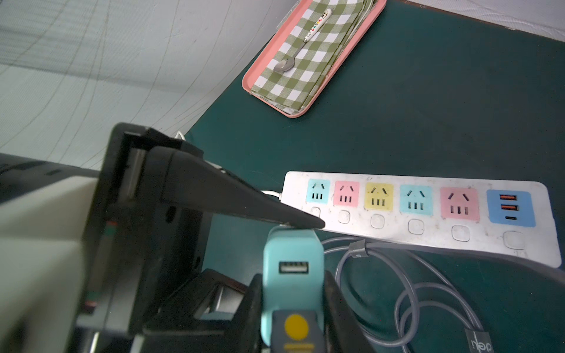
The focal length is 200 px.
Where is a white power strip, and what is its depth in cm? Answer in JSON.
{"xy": [475, 215], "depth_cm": 21.9}
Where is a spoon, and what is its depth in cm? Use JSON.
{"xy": [285, 64], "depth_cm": 45.8}
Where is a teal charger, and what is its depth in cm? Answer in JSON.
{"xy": [293, 253], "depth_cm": 8.1}
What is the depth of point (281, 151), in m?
0.395
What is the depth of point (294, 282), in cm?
7.9
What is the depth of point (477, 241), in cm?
21.0
